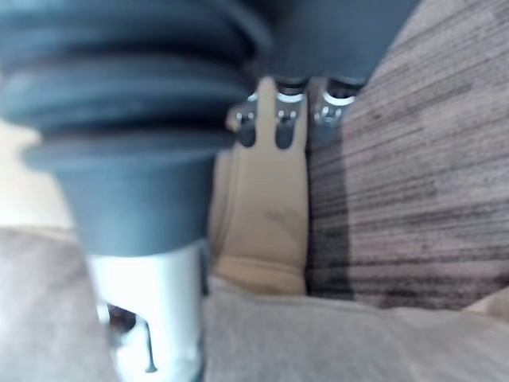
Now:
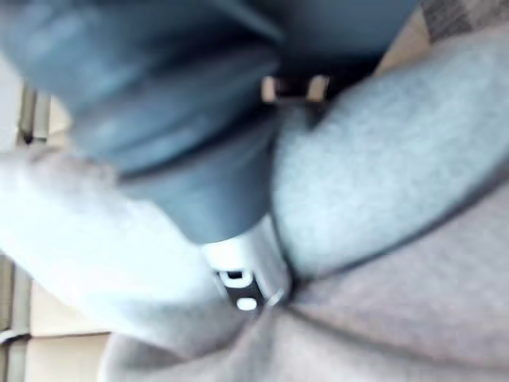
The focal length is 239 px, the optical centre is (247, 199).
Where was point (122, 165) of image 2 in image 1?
moved
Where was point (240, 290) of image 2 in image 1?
moved
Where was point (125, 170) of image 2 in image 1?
moved
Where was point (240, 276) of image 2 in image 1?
moved
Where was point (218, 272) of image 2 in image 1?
on the gripper
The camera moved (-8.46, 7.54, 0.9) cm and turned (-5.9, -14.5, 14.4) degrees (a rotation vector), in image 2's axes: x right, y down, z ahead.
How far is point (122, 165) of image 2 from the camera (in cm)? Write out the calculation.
Same point in image 1: it moved, so can't triangulate
Depth ≈ 5.2 cm
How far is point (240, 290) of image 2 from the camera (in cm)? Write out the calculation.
Same point in image 1: it moved, so can't triangulate
Depth ≈ 6.8 cm
